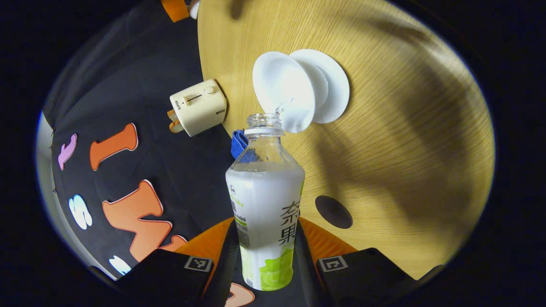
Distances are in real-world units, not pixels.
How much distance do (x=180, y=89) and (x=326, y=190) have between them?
91.0 centimetres

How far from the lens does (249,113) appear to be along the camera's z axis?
0.401 metres

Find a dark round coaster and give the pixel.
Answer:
(334,211)

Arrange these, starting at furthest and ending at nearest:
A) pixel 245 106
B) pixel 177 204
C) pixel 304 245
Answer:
pixel 177 204
pixel 245 106
pixel 304 245

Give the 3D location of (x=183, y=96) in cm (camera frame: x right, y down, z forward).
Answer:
(-28.7, -21.2, 40.5)

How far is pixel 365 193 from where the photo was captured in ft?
0.656

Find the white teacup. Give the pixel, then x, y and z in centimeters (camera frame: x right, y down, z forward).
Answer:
[284,90], at (1.4, -8.3, 16.6)

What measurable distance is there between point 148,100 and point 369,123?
38.83 inches

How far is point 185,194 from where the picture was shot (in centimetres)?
52.1

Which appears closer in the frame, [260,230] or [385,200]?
[260,230]

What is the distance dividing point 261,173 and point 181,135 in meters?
0.684

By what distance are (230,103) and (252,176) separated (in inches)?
17.74

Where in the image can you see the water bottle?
(265, 206)

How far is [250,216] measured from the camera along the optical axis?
9.4 centimetres

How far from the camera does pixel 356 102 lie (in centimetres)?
14.6

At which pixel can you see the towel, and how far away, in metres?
(238, 143), 0.538 metres

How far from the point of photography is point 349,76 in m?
0.132

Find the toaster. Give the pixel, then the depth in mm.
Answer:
(197, 107), 429 mm

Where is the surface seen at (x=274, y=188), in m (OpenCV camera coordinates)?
(0.001, 0.024, 0.091)

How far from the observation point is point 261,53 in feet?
0.680

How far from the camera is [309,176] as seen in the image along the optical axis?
0.314 m

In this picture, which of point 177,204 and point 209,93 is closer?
point 209,93
